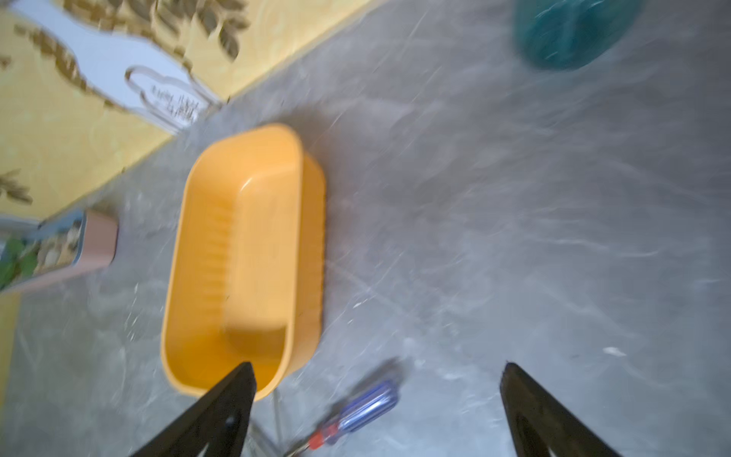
The gripper must shift which way to line up with the yellow-orange storage box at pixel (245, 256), left or right? left
Tell me whether the jaws would still fall short of the yellow-orange storage box once pushed 30 cm along their axis. (Y/N) N
